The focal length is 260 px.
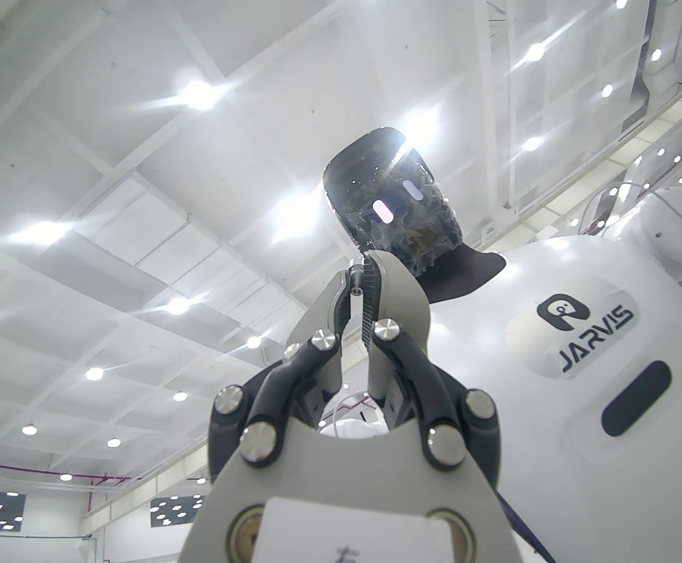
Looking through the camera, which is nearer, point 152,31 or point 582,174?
point 152,31

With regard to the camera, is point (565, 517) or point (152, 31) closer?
point (565, 517)

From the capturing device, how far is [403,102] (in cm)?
285.9

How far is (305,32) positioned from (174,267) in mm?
3148

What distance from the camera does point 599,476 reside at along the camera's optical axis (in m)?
0.161

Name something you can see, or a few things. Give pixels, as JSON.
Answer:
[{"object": "small silvery threaded screw", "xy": [356, 282]}]

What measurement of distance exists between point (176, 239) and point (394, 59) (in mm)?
3269

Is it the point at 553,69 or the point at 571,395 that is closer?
the point at 571,395

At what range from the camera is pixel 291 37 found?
222.9 centimetres

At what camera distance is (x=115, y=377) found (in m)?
3.984

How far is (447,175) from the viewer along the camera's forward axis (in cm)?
368.7

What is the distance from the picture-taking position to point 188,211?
3045 millimetres

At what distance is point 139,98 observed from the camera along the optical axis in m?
2.349

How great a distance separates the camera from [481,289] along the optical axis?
0.872 ft

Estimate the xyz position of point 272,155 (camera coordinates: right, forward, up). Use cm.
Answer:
(-86.8, 285.9, 130.1)

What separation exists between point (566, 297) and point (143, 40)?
3517mm

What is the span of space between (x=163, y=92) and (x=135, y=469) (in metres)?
7.716

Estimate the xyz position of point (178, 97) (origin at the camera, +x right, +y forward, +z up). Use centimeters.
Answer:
(-174.0, 243.1, 174.4)
